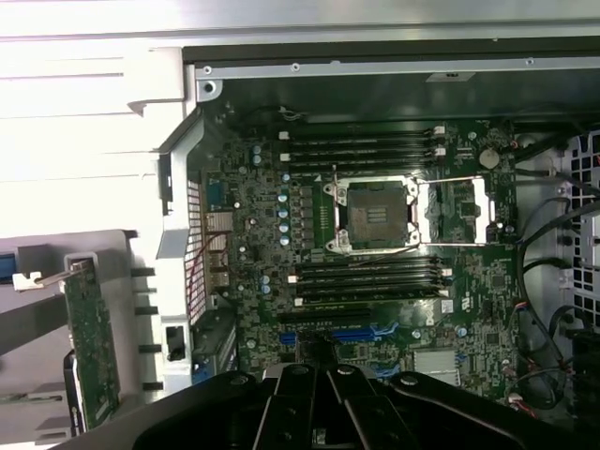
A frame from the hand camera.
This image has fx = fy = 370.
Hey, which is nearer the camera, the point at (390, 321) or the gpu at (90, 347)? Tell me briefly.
The gpu at (90, 347), by the look of it.

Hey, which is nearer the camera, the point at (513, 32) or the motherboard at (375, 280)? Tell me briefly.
The point at (513, 32), by the look of it.

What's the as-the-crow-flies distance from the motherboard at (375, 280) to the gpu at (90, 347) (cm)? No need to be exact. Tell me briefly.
Around 26 cm.

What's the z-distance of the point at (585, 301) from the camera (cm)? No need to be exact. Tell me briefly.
It's about 37 cm away.

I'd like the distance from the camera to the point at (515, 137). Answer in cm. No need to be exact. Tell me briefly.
About 37 cm from the camera.

